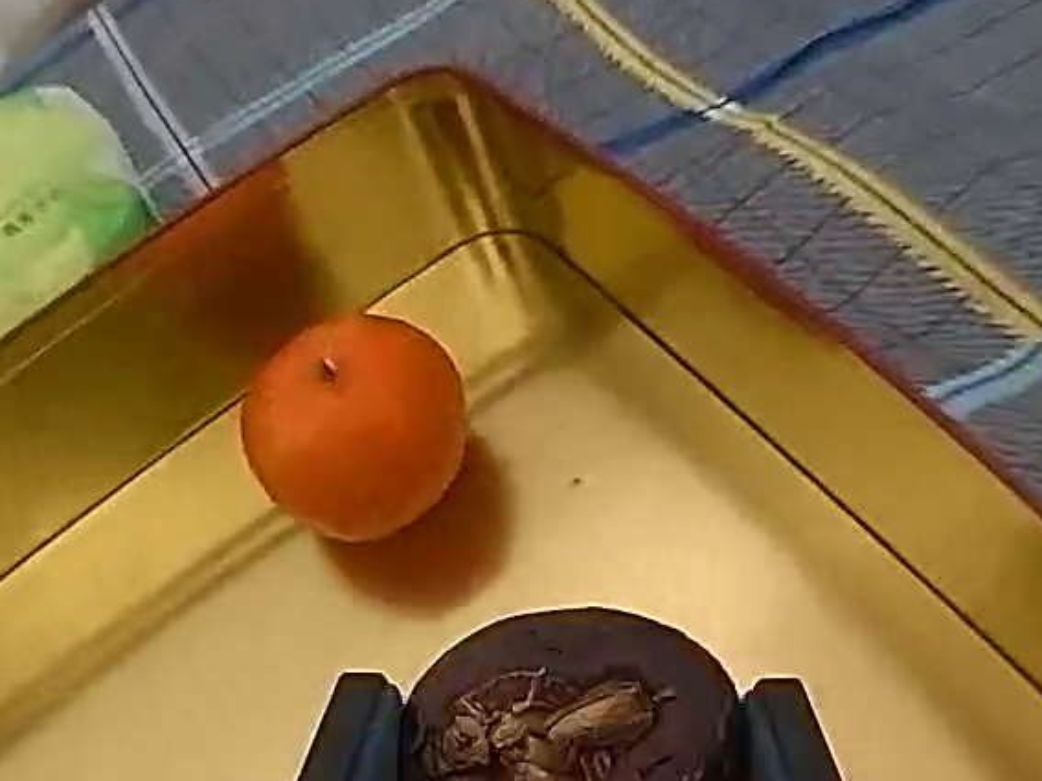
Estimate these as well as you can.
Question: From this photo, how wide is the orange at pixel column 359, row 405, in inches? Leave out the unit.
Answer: 1.5

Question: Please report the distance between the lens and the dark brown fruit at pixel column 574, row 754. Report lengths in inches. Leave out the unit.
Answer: 3.9

